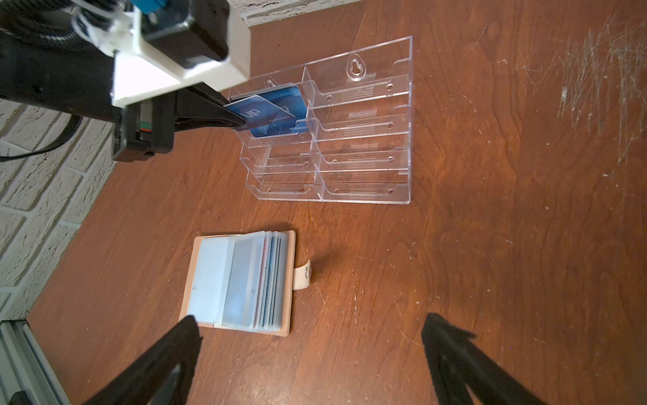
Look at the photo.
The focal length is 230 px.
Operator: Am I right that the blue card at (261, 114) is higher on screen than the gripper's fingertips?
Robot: yes
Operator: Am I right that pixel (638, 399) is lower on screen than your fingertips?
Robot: yes
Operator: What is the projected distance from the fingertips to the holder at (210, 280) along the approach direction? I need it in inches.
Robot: 5.9 inches
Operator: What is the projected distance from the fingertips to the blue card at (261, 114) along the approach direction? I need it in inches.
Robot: 8.0 inches
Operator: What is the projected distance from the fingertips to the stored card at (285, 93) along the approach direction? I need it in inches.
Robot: 7.5 inches
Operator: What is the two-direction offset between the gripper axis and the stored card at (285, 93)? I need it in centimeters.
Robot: left by 2.9 centimeters / up by 7.4 centimeters
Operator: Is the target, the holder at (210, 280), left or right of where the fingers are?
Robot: left
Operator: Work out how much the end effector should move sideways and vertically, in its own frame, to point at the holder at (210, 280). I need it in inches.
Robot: left by 5.1 inches / down by 5.0 inches
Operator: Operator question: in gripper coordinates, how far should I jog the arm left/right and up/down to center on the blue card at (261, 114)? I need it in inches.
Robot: left by 2.3 inches / up by 2.1 inches
